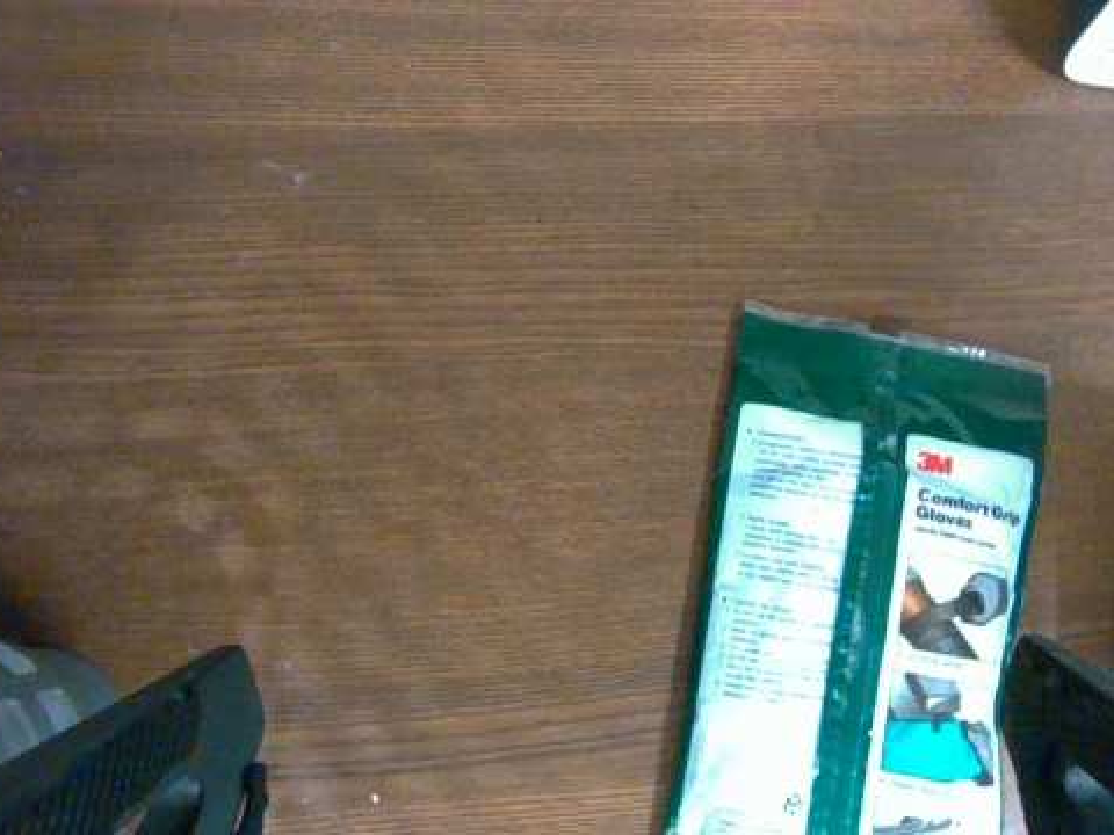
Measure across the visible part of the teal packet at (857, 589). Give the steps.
True size ≈ 13.2 cm
Edges: (707, 568), (1019, 612)
Size in pixels = √((1019 - 707)² + (612 - 568)²) = 315 px
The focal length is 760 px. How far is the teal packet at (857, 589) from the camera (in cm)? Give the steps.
Depth = focal length · true size / size in pixels = 760 · 13.2 / 315 = 31.8 cm
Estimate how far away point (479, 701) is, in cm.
30.0
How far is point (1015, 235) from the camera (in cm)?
34.9
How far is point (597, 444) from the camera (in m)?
0.32
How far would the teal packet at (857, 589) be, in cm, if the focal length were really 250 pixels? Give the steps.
Depth = focal length · true size / size in pixels = 250 · 13.2 / 315 = 10.5 cm
